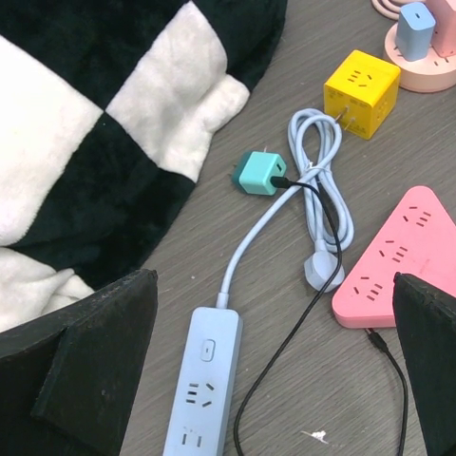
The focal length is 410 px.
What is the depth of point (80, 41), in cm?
33.6
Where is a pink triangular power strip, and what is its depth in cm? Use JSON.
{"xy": [419, 247], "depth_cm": 36.0}
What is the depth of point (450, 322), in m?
0.098
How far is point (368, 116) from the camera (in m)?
0.423
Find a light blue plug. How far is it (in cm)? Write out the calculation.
Position in the image: (416, 21)
Edges: (397, 28), (431, 35)
Size in pixels = sqrt((431 - 397)^2 + (35 - 28)^2) = 35 px
Physical size: about 3.7 cm
Distance = focal length * physical size / size in pixels = 410 * 3.7 / 35 = 43.3 cm
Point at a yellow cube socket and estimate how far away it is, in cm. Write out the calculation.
Position in the image: (360, 89)
Edges: (339, 122), (385, 61)
Size in pixels = sqrt((385 - 339)^2 + (122 - 61)^2) = 76 px
Physical size: about 7.6 cm
Distance = focal length * physical size / size in pixels = 410 * 7.6 / 76 = 41.0 cm
